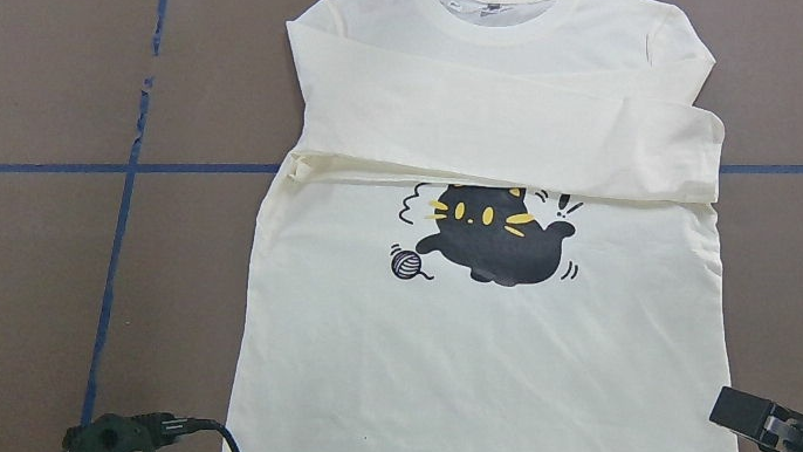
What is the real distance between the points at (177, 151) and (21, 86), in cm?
21.1
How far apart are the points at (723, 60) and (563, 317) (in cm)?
36.6
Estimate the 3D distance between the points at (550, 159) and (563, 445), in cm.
30.8
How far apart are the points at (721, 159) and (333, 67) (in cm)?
44.4
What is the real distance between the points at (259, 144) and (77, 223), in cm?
20.5
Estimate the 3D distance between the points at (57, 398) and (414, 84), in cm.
49.0
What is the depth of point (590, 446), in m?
0.79
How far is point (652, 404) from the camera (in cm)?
80.7
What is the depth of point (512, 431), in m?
0.80
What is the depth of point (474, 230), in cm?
86.9
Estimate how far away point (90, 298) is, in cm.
83.5
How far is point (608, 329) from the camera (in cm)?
83.2
